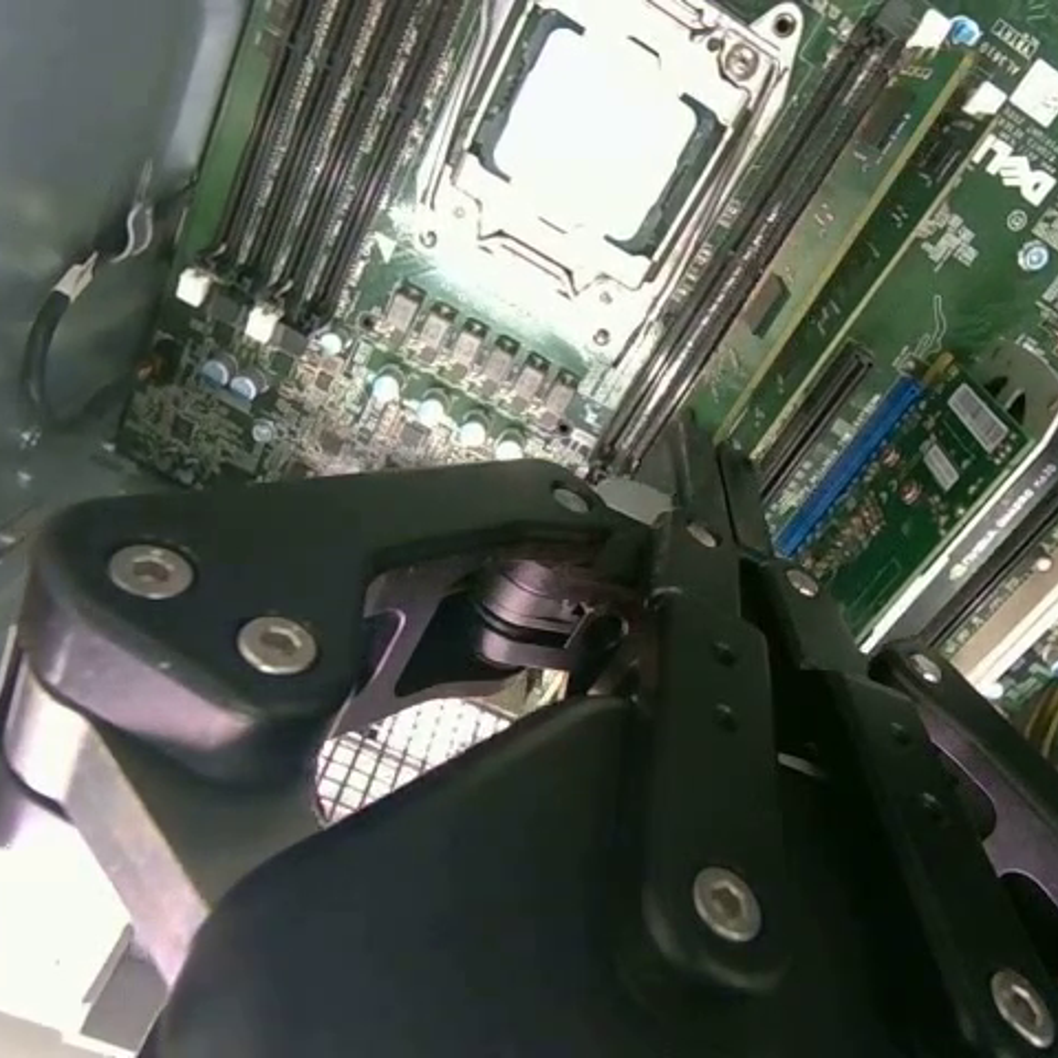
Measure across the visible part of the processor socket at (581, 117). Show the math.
Actual size: about 7.5 cm
Edges: (476, 58), (728, 199)
Apparent size = sqrt((728 - 476)^2 + (199 - 58)^2) = 289 px
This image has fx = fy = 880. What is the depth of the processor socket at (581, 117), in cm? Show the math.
Distance = focal length * actual size / apparent size = 880 * 7.5 / 289 = 22.8 cm
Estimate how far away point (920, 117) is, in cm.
21.7
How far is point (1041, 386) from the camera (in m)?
0.207
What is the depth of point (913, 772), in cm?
9.1
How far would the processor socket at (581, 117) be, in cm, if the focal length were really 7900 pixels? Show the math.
Distance = focal length * actual size / apparent size = 7900 * 7.5 / 289 = 205.0 cm
